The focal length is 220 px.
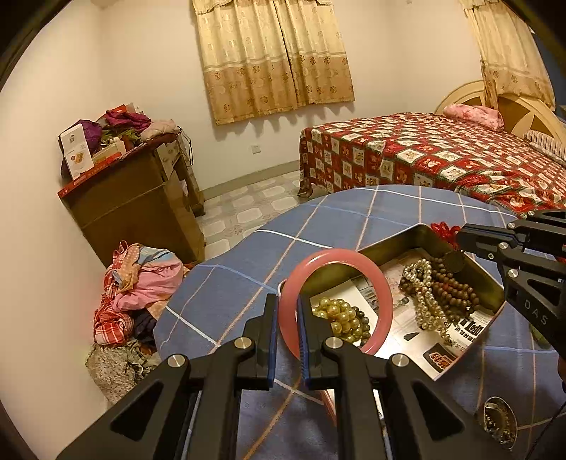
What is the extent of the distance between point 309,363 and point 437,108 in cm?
294.6

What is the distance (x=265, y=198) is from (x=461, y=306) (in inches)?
71.95

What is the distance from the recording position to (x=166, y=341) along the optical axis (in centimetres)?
22.7

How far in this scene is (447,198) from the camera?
1.094ft

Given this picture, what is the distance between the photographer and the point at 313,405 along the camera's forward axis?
0.481 feet

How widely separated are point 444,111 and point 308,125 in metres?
1.46

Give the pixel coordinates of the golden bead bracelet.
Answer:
(336,311)

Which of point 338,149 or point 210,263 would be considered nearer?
point 210,263

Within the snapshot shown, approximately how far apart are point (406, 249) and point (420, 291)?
0.245 ft

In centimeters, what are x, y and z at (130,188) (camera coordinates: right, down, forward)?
(-73.8, -26.1, 81.8)

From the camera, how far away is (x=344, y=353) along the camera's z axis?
0.222 feet

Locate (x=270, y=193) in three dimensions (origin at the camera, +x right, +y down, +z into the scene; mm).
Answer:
(-137, -467, 1967)

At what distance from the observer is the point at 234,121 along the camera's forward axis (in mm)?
1779

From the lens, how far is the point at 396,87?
2.01m

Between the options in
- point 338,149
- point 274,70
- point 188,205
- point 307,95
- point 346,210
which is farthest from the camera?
point 307,95

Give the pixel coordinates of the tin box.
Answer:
(492,283)

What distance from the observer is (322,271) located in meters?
0.22

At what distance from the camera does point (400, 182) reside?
0.66 meters

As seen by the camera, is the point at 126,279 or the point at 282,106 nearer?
the point at 126,279
